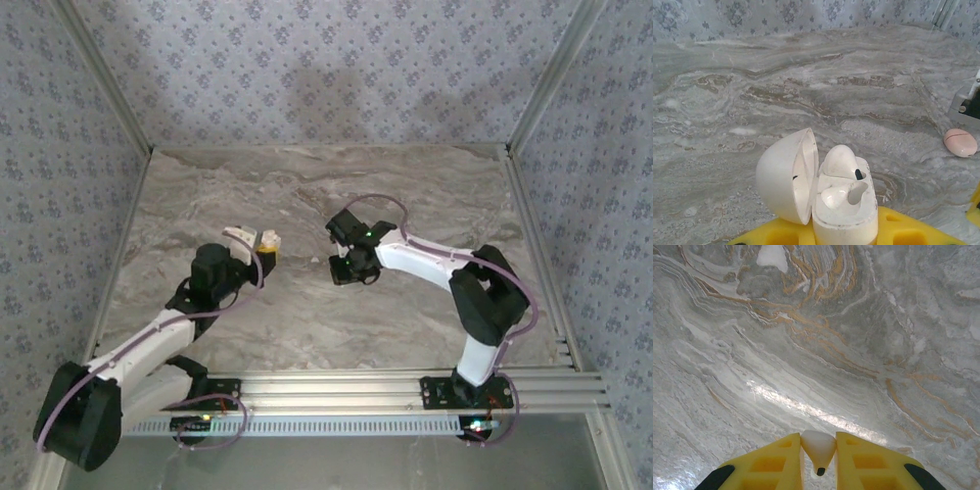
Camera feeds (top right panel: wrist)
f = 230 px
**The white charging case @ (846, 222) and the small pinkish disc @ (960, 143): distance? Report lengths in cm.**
32.8 cm

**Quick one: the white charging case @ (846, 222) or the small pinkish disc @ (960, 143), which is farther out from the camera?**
The small pinkish disc

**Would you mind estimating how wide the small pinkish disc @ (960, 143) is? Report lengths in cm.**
5.0 cm

